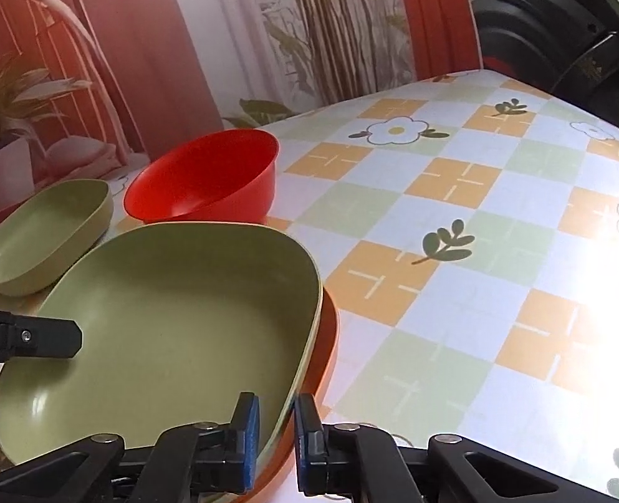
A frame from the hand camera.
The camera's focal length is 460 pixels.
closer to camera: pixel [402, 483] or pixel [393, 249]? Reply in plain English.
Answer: Pixel [402, 483] is closest.
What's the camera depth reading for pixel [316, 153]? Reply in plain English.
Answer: Around 41.1 cm.
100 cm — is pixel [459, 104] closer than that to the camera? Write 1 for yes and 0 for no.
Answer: 1
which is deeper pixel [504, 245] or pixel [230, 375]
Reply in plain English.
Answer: That's pixel [504, 245].
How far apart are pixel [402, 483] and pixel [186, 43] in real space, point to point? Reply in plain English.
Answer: ~59.5 cm
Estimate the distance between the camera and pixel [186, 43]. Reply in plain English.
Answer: It's roughly 54.9 cm from the lens.
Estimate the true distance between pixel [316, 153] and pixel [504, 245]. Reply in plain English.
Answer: 19.9 cm
